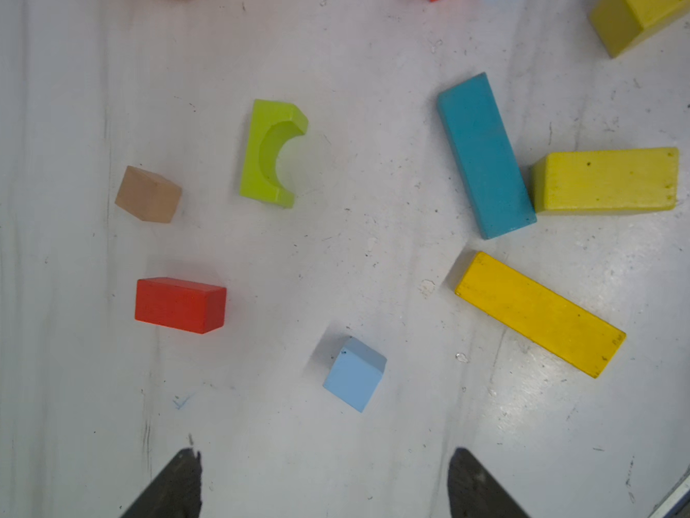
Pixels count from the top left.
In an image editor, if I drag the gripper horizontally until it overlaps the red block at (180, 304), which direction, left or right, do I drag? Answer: Left.
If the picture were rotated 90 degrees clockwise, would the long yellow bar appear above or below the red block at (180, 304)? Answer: Below.
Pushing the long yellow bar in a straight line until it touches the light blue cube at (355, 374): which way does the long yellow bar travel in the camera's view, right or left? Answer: Left.
